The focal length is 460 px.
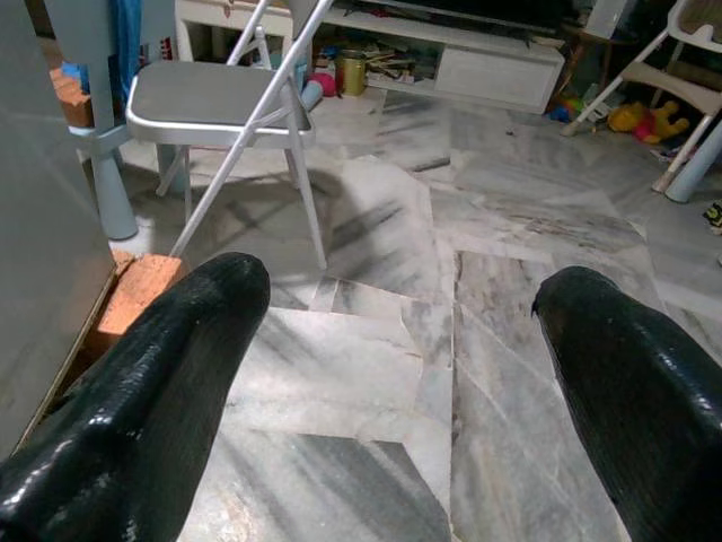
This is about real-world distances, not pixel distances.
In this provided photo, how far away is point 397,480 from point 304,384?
270mm

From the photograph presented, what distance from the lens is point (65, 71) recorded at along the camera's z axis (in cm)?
111.9

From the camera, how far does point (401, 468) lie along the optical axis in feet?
2.87

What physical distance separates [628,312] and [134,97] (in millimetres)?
1102

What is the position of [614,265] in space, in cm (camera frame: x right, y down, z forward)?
(79.8, 0.5, 143.6)

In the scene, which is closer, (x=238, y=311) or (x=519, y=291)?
(x=238, y=311)

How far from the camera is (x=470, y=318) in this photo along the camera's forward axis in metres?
1.18

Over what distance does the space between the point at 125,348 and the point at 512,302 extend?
4.178 ft

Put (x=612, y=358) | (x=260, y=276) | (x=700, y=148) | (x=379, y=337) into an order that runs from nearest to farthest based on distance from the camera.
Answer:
1. (x=612, y=358)
2. (x=260, y=276)
3. (x=379, y=337)
4. (x=700, y=148)

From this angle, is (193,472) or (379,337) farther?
(379,337)

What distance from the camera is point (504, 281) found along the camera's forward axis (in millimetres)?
1309

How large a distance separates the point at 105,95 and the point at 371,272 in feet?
2.52

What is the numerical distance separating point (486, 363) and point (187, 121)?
84.6cm

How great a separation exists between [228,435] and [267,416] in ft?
0.27

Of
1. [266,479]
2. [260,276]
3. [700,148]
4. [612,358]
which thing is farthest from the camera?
[700,148]

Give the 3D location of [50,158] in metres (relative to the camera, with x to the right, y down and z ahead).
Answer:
(-0.431, -0.147, 0.638)

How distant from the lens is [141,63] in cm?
110.4

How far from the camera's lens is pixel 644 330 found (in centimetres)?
7.0

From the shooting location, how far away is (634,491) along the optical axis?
2.85 inches

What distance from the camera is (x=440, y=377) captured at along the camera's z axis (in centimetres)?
103.3

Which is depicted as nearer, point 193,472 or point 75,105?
point 193,472

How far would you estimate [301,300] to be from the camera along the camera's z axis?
1.16 m

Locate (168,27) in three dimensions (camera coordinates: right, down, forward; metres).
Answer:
(-0.484, -0.598, 1.160)
